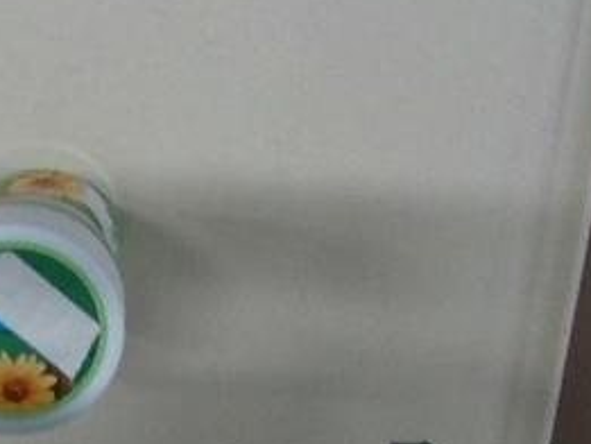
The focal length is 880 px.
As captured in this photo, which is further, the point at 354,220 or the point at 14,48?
the point at 354,220

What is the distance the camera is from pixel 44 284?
0.209m

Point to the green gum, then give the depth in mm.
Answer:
(16, 320), 209 mm

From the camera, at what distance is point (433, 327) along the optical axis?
12.77 inches

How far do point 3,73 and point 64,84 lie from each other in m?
0.020

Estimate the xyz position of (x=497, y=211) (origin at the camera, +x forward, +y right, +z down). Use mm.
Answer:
(319, 70, -4)

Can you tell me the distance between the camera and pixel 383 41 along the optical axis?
11.64 inches

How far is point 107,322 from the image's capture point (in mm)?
214

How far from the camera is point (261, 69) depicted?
0.290 metres

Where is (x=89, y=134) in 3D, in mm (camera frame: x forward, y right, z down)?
(284, -68, -29)

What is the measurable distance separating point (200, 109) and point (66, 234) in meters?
0.092

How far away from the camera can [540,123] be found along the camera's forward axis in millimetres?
313

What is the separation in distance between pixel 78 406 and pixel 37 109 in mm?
107

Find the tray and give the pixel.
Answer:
(406, 60)

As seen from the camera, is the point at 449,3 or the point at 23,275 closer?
the point at 23,275

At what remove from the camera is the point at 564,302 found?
32.9cm

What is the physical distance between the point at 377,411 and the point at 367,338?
2.8 cm

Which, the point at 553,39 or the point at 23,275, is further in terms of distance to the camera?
the point at 553,39

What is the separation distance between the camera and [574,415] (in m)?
0.346
